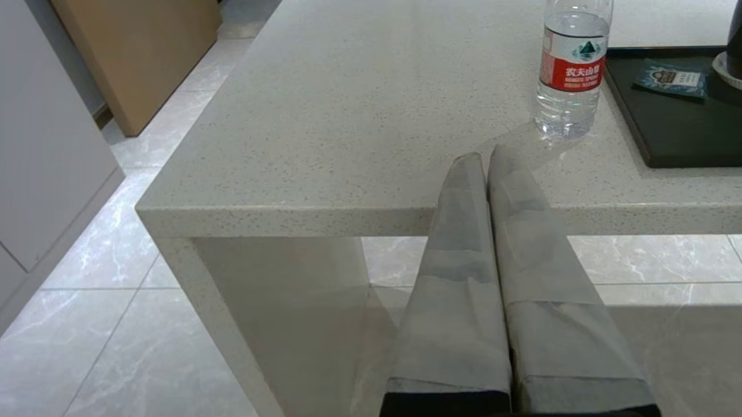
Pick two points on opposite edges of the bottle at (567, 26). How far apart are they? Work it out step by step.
Real span ≈ 6.1 cm
Endpoints: (543, 23), (609, 33)
Span in pixels = √((609 − 543)² + (33 − 23)²) = 67 px
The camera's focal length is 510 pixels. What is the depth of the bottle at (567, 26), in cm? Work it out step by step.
Distance from the camera = focal length × real span / span in pixels = 510 × 6.1 / 67 = 46.4 cm
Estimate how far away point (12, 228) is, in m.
1.433
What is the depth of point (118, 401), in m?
1.269
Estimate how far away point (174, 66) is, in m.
2.502
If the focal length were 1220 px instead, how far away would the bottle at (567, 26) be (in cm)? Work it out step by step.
Distance from the camera = focal length × real span / span in pixels = 1220 × 6.1 / 67 = 111.1 cm
